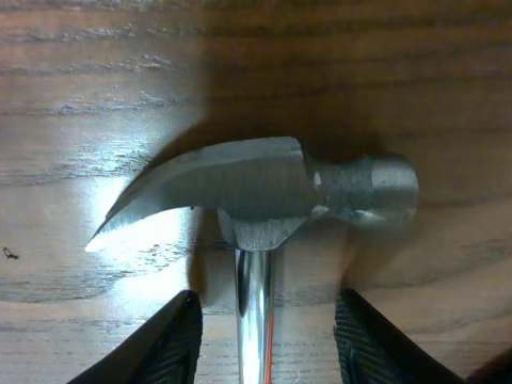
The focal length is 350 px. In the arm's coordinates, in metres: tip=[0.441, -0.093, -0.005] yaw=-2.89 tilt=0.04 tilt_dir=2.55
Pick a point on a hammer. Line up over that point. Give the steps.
Hammer: at (271, 188)
Spot straight below the gripper: (261, 313)
Gap right in the image ≈ 0.002 m
Gap up in the image ≈ 0.044 m
Image right, in the arm's axes = (cos(yaw), sin(yaw)) = (cos(-2.89), sin(-2.89)) = (-0.969, -0.249)
Image up, in the arm's axes = (-sin(yaw), cos(yaw)) = (0.249, -0.969)
Move = gap right × image right + gap up × image up = 0.002 × (-0.969, -0.249) + 0.044 × (0.249, -0.969) = (0.009, -0.043) m
Goal = tip + move = (0.441, -0.093) + (0.009, -0.043) = (0.450, -0.136) m
Length of the move = √(0.009² + (-0.043)²) = 0.044 m
Lined up before the move (within 0.02 m)? 0.044 ≥ 0.02, so no
